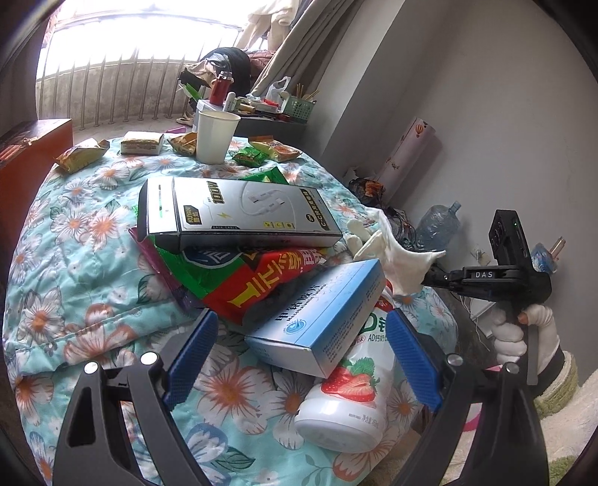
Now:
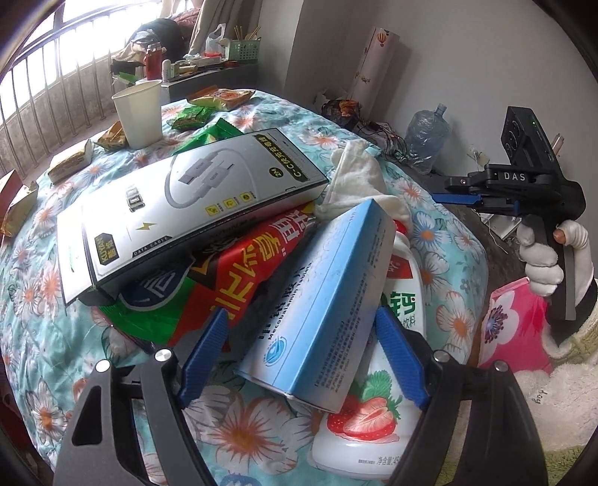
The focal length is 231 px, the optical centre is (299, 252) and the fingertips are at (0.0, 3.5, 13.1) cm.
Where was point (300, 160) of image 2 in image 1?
[327, 216]
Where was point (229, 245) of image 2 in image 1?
[268, 251]
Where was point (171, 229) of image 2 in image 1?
[240, 224]
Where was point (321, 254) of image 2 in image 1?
[335, 281]
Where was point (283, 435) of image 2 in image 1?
[261, 401]
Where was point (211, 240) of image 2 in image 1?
[256, 245]
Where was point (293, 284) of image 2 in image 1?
[308, 293]
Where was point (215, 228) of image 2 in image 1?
[266, 236]
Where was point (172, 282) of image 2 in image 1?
[227, 256]
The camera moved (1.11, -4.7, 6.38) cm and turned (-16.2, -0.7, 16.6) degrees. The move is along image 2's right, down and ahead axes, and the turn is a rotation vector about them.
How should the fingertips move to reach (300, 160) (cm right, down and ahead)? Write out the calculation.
In image 1: (327, 216)
Lens distortion: too large to triangulate
Estimated depth ~ 18.6 cm
Right of the camera ~ 0.1 cm
Down from the camera ~ -7.9 cm
From the fingertips = (right, down, depth) - fingertips = (0.1, -7.9, 18.6) - (0.0, 3.5, 13.1) = (0.1, -11.4, 5.5) cm
Between the fingers? no
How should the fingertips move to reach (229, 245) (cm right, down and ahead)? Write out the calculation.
In image 1: (268, 251)
Lens distortion: small
Without the rotation = (268, 251) rotated by (16.2, 0.7, -16.6) degrees = (261, 194)
Shift in y = 194 - 245 = -51 px
Pixels from centre = 194 - 252 = -58 px
Depth = (focal length * move down - pixels from centre * move ahead) / shift = (231 * (-4.7) - (-58) * 6.38) / (-51) = (-1085.7 - (-370.04)) / (-51) = -715.66 / (-51) = 14.0 cm
Right of the camera = (x - centre x) * depth / focal length = (229 - 299) * 14.0 / 231 = -4.2 cm
Down from the camera = (y - centre y) * depth / focal length = (245 - 252) * 14.0 / 231 = -0.4 cm
From the fingertips = (right, down, depth) - fingertips = (-4.2, -0.4, 14.0) - (0.0, 3.5, 13.1) = (-4.2, -3.9, 0.9) cm
Between the fingers? no
